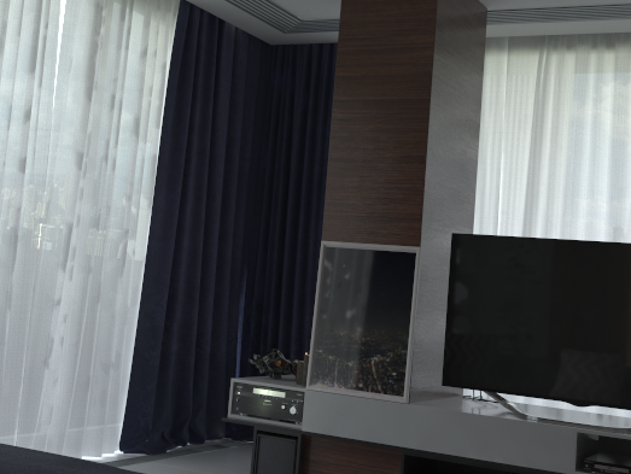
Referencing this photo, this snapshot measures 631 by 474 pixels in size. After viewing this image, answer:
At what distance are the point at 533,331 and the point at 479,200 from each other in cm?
166

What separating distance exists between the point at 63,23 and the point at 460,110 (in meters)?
2.03

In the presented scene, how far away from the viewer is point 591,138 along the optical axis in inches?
243

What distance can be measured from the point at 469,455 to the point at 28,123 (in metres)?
2.47

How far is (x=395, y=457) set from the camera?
4.91 m

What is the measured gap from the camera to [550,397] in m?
4.79

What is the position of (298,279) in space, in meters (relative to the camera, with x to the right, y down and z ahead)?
(-0.11, 0.26, 6.72)

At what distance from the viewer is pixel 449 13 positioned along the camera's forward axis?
5163 mm

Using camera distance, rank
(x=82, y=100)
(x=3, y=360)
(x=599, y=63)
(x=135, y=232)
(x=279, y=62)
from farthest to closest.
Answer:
1. (x=279, y=62)
2. (x=599, y=63)
3. (x=135, y=232)
4. (x=82, y=100)
5. (x=3, y=360)

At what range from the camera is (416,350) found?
4.96m

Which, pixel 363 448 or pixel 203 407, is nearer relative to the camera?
pixel 363 448

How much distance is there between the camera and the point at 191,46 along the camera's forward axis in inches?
240

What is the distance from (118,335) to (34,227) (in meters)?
0.96

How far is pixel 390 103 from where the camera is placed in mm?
5061

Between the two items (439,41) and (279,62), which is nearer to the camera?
(439,41)

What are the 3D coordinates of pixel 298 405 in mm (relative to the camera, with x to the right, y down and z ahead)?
(-84, 795, 5137)

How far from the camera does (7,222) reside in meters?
4.85

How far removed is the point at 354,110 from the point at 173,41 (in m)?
1.46

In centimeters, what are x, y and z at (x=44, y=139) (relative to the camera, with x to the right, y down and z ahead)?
(-131, -47, 504)

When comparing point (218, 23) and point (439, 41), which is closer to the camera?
point (439, 41)

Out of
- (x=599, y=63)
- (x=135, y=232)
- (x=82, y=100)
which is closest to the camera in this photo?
(x=82, y=100)

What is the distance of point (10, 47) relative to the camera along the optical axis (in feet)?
15.7

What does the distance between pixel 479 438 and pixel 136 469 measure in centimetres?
177
